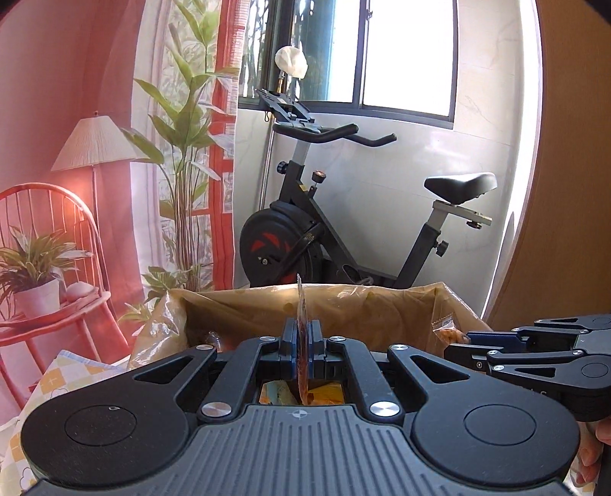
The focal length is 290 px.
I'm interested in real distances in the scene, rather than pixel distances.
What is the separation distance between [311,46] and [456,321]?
5.336 feet

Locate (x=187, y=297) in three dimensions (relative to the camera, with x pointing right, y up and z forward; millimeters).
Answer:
(-109, -37, 258)

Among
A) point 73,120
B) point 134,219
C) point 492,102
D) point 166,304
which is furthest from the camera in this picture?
point 492,102

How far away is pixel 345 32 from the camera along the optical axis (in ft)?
3.75

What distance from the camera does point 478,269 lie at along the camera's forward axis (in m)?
0.99

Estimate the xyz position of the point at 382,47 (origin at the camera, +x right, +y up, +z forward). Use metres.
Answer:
(0.384, 1.001, 1.048)

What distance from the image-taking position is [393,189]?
1.20 meters

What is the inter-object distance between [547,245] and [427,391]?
565 millimetres

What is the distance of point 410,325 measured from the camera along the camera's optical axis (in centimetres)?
28.0

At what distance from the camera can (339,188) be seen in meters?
1.38

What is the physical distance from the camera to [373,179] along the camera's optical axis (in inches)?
49.18

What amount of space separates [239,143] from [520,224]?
115.1cm

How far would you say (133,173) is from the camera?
2.049ft

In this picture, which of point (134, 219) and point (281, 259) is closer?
point (134, 219)

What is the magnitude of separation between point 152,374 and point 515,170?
1156 millimetres

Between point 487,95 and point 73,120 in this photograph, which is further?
point 487,95

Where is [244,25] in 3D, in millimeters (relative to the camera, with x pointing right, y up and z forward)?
(-187, 771, 698)

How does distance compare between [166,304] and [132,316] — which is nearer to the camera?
[166,304]

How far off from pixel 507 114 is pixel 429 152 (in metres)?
0.38

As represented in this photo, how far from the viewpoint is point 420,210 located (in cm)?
113.6

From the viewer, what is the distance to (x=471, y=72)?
0.79 metres

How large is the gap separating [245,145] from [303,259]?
0.60 meters

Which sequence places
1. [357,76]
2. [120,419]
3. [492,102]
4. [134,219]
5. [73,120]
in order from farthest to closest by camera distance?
[357,76], [492,102], [134,219], [73,120], [120,419]
